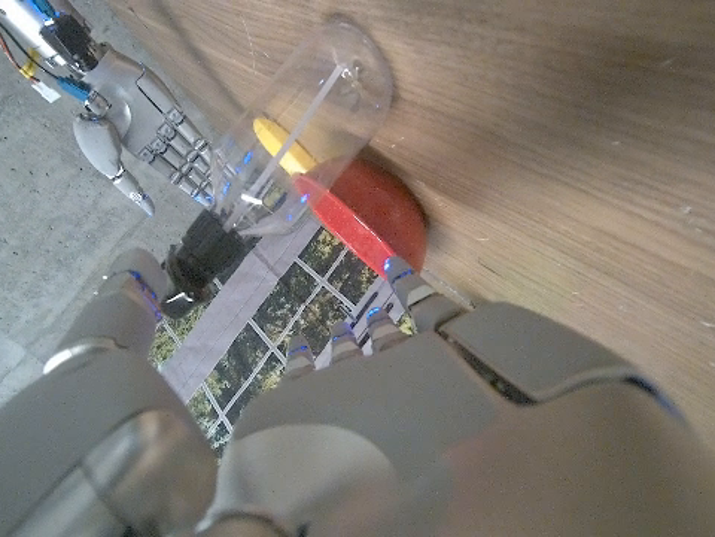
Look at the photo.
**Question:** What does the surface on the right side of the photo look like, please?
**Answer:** Brown wood or wood-look tabletop

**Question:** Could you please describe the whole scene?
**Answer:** Grey robotic hands reach in around a clear container with a dark end, a red bowl and a yellow object. They are on or over a wood-look surface, beside a flat area showing leafy greenery. A plain grey floor is visible at the upper left.

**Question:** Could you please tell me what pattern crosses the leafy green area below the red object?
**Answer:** A grid of pale lines

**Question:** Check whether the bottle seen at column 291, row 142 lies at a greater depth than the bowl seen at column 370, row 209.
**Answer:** No

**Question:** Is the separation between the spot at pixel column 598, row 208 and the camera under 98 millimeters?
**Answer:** No

